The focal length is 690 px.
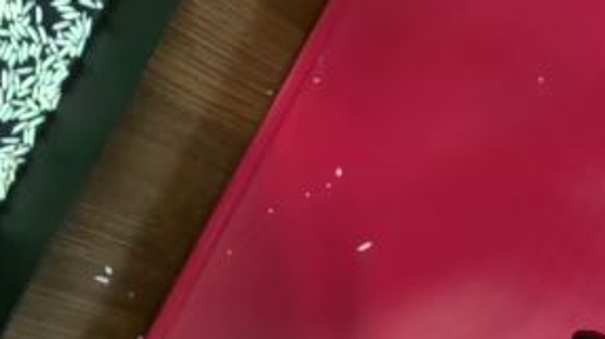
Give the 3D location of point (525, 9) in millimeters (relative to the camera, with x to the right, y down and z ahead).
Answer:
(103, -75, 326)

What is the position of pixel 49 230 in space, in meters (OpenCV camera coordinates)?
(-0.083, 0.020, 0.220)

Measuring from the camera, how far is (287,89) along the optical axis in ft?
0.897

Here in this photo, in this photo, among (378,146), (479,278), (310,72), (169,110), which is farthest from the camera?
(479,278)

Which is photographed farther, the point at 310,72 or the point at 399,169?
the point at 399,169

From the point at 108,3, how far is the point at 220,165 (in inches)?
3.06

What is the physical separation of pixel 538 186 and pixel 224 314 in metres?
0.176

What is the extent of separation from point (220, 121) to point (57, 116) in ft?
0.210

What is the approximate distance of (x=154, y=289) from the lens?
27.0 cm

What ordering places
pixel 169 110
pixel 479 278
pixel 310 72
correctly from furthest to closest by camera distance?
pixel 479 278 → pixel 310 72 → pixel 169 110

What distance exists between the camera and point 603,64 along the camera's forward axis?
0.361 m

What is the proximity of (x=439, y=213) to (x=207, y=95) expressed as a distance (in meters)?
0.132

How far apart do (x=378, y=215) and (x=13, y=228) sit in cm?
15.8

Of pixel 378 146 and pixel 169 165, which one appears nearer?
pixel 169 165

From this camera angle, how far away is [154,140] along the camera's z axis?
25.4cm

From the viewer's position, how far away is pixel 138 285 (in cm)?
26.5

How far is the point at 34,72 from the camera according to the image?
222 millimetres

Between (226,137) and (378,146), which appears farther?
(378,146)

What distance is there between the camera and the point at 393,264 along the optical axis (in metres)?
0.324

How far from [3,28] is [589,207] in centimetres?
30.9

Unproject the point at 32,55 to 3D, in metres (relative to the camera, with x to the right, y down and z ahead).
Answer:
(-0.091, -0.038, 0.220)

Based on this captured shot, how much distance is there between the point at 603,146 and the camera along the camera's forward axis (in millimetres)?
377

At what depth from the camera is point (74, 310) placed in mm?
255
